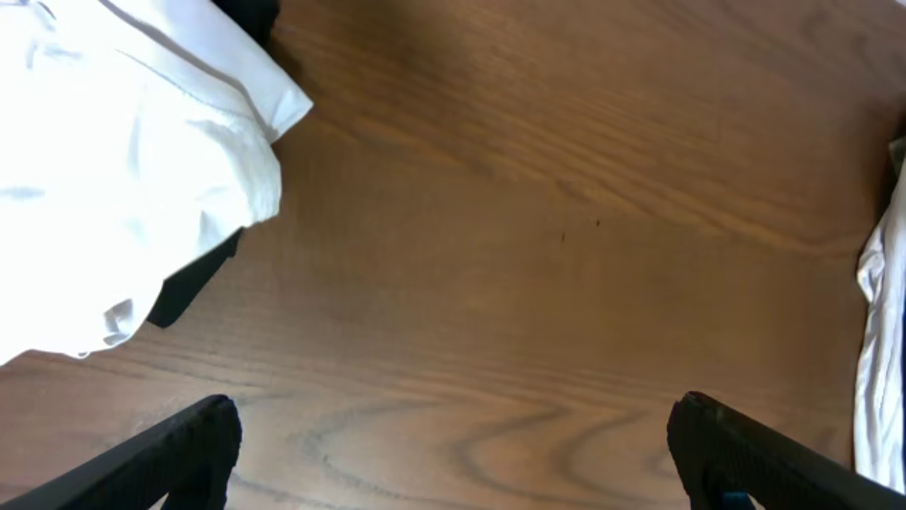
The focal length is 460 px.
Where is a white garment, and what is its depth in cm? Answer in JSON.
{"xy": [139, 167], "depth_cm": 21.3}
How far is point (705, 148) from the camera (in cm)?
45.4
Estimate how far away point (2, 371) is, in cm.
26.0
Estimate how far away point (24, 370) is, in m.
0.264
